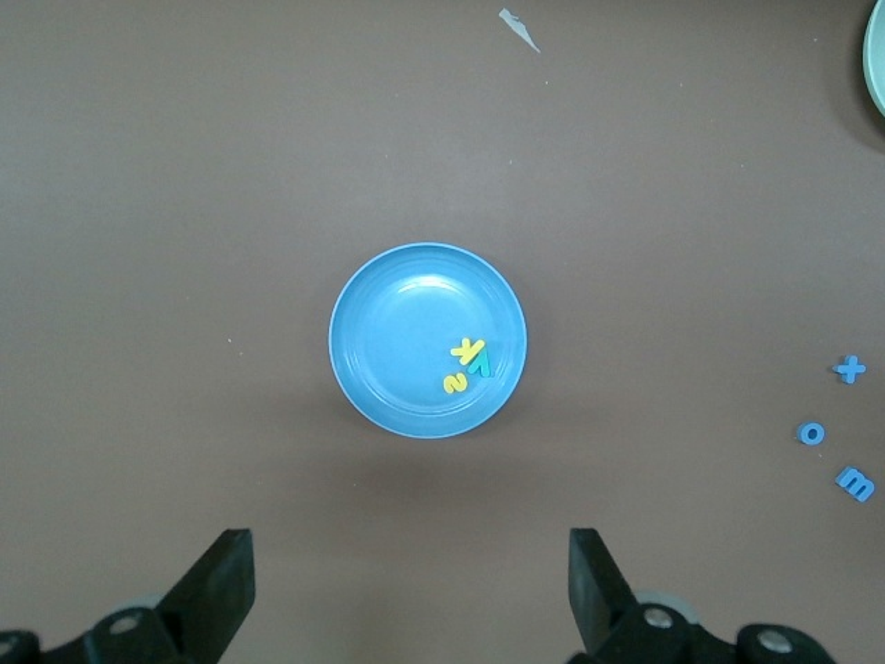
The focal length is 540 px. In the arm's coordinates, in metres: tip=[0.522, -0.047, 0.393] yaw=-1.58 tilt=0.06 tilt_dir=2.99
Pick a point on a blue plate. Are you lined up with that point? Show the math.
Blue plate: at (429, 339)
Spot straight below the gripper: (440, 343)
Error right in the picture: about -0.011 m
Error up in the picture: about 0.005 m
Picture right, in the arm's axes = (cos(yaw), sin(yaw)) = (cos(-1.58), sin(-1.58)) = (-0.009, -1.000)
Picture up, in the arm's axes = (-sin(yaw), cos(yaw)) = (1.000, -0.009)
Move = error right * picture right + error up * picture up = -0.011 * (-0.009, -1.000) + 0.005 * (1.000, -0.009) = (0.005, 0.011) m
Target = tip + move = (0.522, -0.047) + (0.005, 0.011) = (0.527, -0.036) m
Length of the move = sqrt(0.005^2 + 0.011^2) = 0.012 m
Lined up (within 0.02 m)? 0.012 < 0.02, so yes
